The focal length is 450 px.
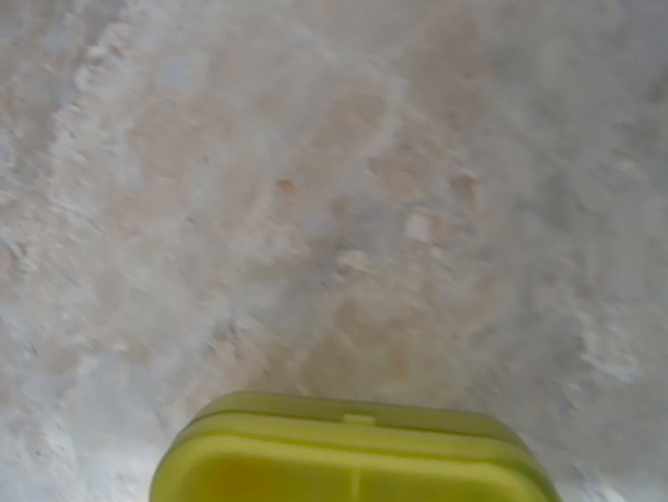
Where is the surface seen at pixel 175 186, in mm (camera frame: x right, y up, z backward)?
(-37, 13, -107)

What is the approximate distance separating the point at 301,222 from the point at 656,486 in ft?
0.350

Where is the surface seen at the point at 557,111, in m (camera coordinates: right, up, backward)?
(0.048, 0.027, -0.102)

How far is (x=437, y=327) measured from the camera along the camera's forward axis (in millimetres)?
106

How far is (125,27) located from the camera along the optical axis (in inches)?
4.16

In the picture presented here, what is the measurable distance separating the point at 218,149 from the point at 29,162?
0.146ft

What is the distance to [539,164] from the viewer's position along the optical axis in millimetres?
103

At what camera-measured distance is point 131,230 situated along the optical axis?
10.9 centimetres

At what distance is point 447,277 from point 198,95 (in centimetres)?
6.8

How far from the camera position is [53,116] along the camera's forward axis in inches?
4.25

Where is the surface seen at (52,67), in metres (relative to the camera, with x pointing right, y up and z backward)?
(-0.063, 0.037, -0.107)

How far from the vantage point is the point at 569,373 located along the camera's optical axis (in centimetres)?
10.5

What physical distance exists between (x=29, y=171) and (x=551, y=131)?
0.387 feet

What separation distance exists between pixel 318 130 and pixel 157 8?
0.136 ft

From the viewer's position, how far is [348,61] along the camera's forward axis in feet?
0.340

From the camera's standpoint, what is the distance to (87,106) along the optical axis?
0.352ft

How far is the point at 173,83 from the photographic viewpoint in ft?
0.348
